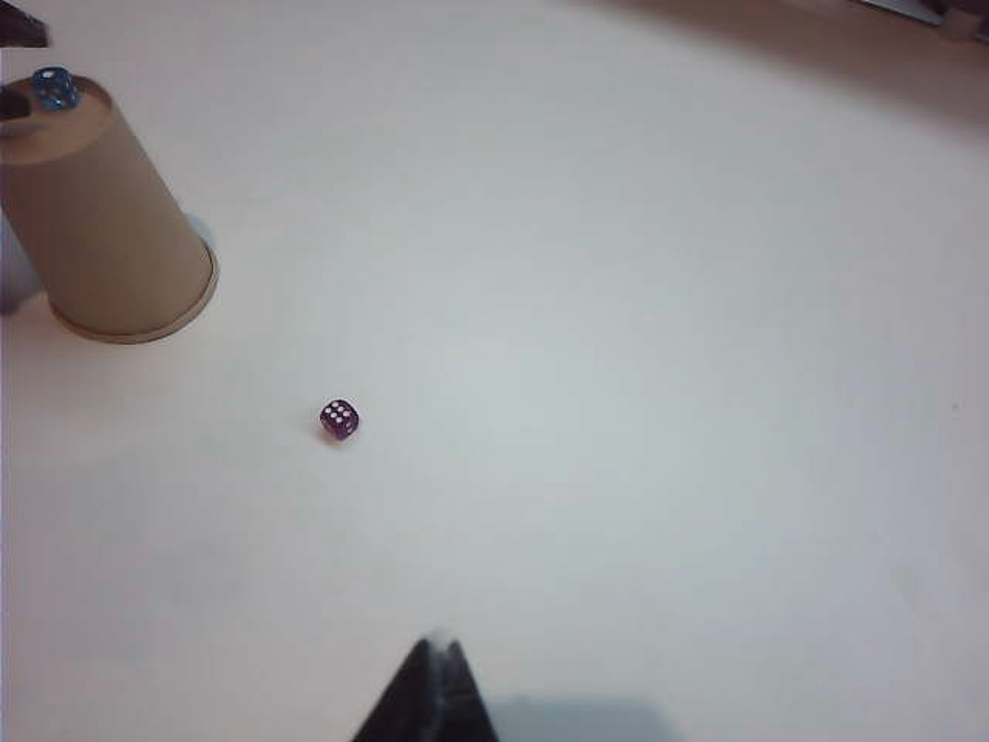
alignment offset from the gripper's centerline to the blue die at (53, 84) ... 16.5 cm left / 3.5 cm up.
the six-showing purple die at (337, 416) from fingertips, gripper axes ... 6.3 cm left / 8.7 cm down / 17.4 cm forward.
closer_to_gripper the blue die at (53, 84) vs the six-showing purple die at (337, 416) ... The six-showing purple die.
